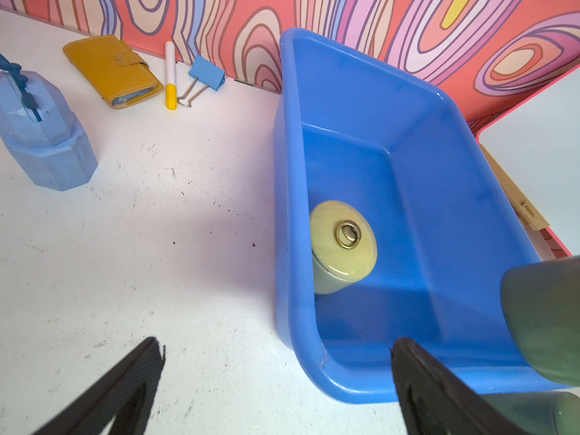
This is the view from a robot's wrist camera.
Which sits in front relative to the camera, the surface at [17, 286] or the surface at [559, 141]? the surface at [17, 286]
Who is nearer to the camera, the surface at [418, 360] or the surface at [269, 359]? the surface at [418, 360]
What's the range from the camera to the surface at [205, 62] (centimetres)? 38.3 centimeters
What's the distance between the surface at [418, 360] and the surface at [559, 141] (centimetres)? 66.7 centimeters
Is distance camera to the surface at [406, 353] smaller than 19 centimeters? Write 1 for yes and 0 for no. 1
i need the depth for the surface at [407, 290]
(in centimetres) 36.1 centimeters
